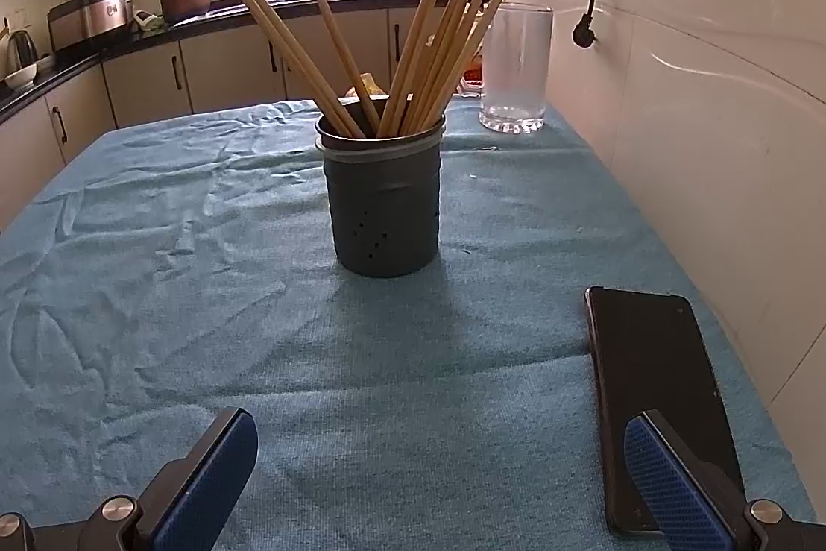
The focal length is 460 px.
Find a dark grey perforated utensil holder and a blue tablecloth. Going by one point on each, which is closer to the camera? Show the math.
Dark grey perforated utensil holder: at (386, 198), depth ≈ 27.1 cm
Blue tablecloth: at (375, 438), depth ≈ 21.5 cm
Compare the depths: 21.5 < 27.1
Closer to the camera: blue tablecloth
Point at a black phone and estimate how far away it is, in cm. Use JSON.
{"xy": [662, 393], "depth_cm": 22.3}
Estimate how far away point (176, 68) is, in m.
1.31
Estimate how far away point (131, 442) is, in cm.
19.8
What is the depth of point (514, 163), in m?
0.45
